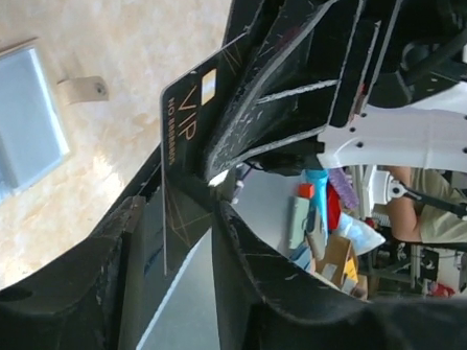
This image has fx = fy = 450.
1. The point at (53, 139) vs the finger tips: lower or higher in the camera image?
Higher.
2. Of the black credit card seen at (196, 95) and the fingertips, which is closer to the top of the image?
The black credit card seen at (196, 95).
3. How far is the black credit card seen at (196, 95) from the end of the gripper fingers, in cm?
4.1 cm.
